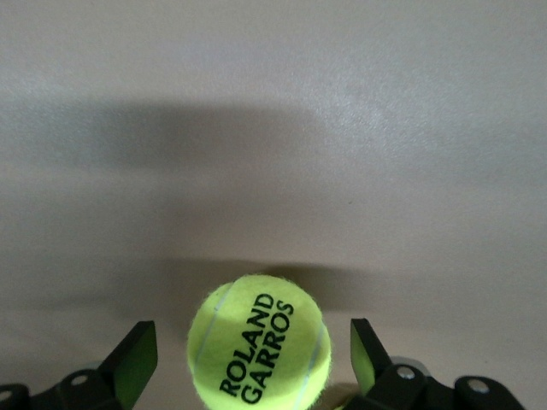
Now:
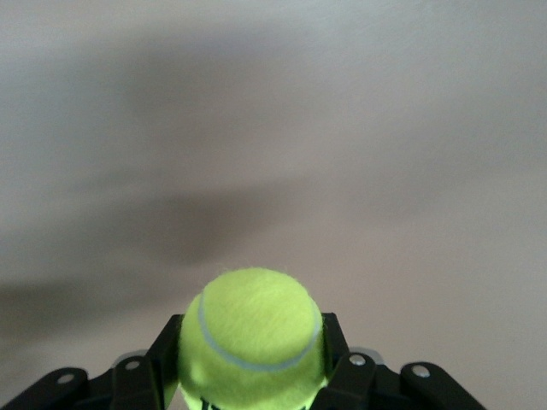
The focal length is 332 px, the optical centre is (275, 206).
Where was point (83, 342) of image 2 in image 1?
out of view
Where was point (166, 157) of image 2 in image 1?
[187, 308]
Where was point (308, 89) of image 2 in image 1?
[384, 274]
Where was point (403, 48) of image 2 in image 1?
[503, 258]
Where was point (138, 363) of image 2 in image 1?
on the gripper
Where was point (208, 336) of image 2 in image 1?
moved
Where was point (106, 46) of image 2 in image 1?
[165, 170]
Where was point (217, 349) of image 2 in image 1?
moved
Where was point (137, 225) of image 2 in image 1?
hidden
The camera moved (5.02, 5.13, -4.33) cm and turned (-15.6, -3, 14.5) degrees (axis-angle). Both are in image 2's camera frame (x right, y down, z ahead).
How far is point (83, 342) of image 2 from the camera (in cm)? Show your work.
Match in image 1: out of view, so can't triangulate
Depth by eye ≈ 33.0 cm
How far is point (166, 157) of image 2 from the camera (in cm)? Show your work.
Match in image 1: (187, 308)
Lens distortion: small
Corrected for the turn = (187, 308) rotated by (15.6, 3, -14.5) degrees = (225, 230)
Disparity in y = 230 - 157 = 73 px
Pixels from centre = 230 - 206 = 24 px
Depth = (focal length * move down - pixels from centre * move ahead) / disparity = (332 * 5.13 - 24 * (-4.33)) / 73 = (1703.16 - (-103.92)) / 73 = 1807.08 / 73 = 24.8 cm
